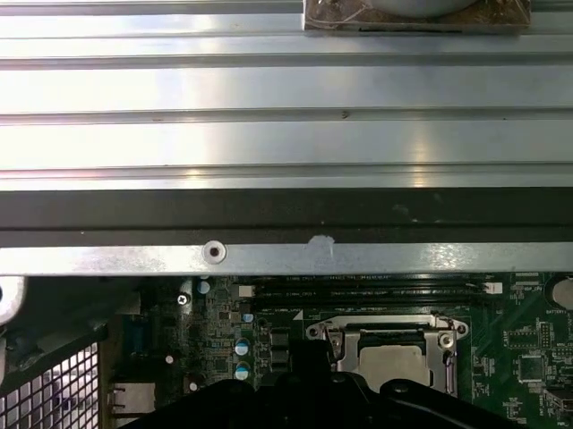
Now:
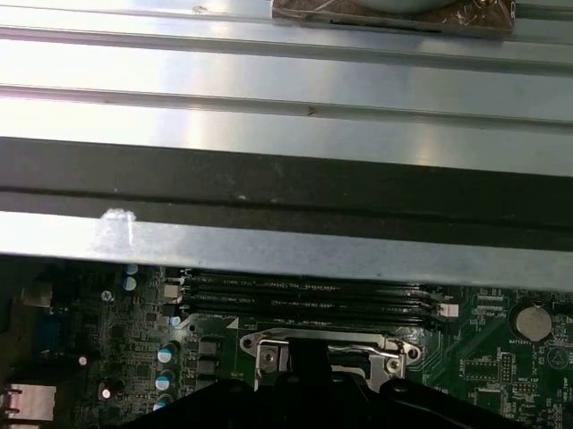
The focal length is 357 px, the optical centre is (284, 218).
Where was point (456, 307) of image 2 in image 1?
[500, 284]
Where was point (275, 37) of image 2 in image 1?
[308, 48]
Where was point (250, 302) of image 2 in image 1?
[312, 295]
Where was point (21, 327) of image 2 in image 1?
[115, 334]
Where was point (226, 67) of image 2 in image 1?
[266, 79]
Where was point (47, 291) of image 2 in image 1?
[136, 300]
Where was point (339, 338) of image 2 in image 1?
[395, 320]
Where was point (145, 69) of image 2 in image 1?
[190, 87]
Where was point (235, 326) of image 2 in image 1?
[301, 318]
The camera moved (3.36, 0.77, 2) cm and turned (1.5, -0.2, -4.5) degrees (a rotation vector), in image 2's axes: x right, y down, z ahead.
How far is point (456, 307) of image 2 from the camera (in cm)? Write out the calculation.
In image 1: (500, 284)
Lens distortion: small
Without the rotation = (500, 284) rotated by (-1.5, 0.2, 4.5) degrees = (497, 311)
Parallax in x = 497 - 456 = 41 px
Pixels from centre = 497 - 284 = 213 px
Depth = (focal length * move right - pixels from centre * move ahead) / parallax = (357 * 3.36 - 213 * 2) / 41 = (1199.52 - 426) / 41 = 773.52 / 41 = 18.9 cm
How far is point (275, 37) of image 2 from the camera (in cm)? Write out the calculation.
In image 1: (308, 48)
Lens distortion: small
Without the rotation = (308, 48) rotated by (-1.5, 0.2, 4.5) degrees = (322, 62)
Parallax in x = 322 - 275 = 47 px
Pixels from centre = 322 - 284 = 38 px
Depth = (focal length * move right - pixels from centre * move ahead) / parallax = (357 * 3.36 - 38 * 2) / 47 = (1199.52 - 76) / 47 = 1123.52 / 47 = 23.9 cm
